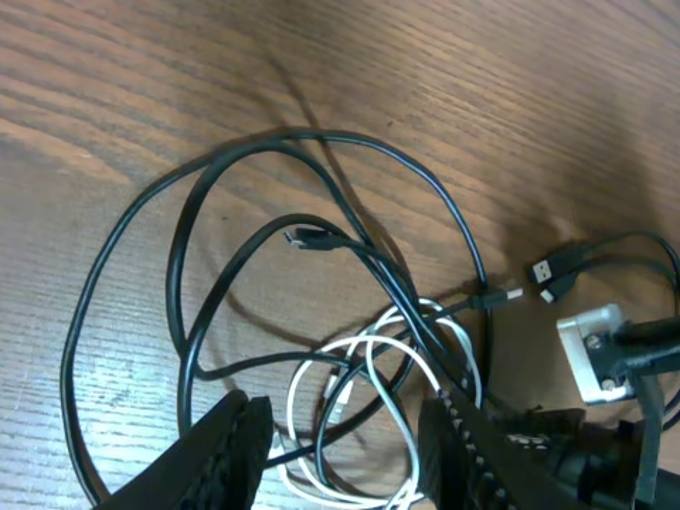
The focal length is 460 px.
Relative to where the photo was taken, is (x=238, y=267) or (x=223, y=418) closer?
(x=223, y=418)

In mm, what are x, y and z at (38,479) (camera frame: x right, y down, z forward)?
(-151, 112, 230)

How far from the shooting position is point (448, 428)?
0.089 metres

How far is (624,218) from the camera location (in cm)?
32.7

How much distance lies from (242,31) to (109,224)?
123 mm

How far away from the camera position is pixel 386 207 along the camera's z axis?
0.901ft

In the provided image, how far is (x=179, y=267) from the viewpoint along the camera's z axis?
0.243 meters

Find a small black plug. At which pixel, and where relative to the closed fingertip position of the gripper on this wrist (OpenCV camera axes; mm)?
[548,274], offset (139, -21, 210)

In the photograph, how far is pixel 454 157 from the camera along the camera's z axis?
0.286m

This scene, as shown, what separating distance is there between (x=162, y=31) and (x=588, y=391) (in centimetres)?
26.9

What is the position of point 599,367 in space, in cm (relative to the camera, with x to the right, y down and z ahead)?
(11.4, 4.9, 19.9)

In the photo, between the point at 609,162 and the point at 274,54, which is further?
the point at 609,162

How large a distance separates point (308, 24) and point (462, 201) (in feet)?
0.453

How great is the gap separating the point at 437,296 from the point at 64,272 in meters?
0.206

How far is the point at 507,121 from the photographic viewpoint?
29.5cm

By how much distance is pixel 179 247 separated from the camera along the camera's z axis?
0.243 meters

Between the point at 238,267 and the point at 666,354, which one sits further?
the point at 238,267

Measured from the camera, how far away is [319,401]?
269 millimetres
